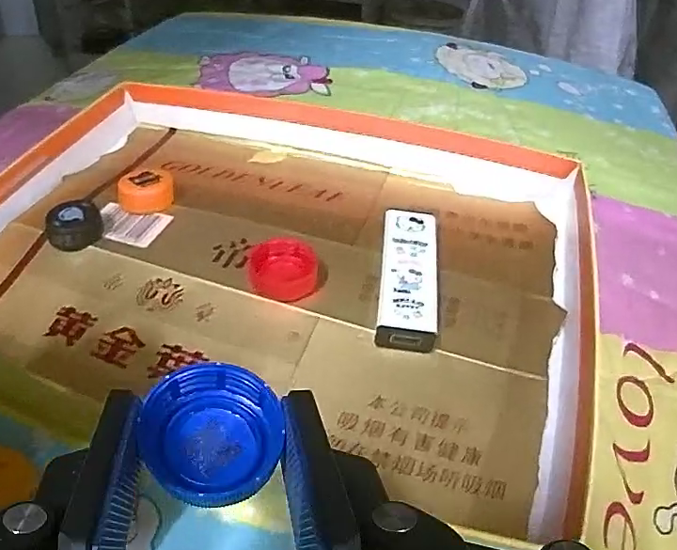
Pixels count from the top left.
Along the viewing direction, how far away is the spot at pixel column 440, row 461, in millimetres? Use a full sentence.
The distance from the camera to the spot at pixel column 440, row 461 is 203mm.
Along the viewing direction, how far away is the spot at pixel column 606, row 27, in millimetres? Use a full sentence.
The distance from the camera to the spot at pixel column 606, row 27 is 1218mm.
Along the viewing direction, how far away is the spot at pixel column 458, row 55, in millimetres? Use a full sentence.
The distance from the camera to the spot at pixel column 458, row 55 is 517mm.
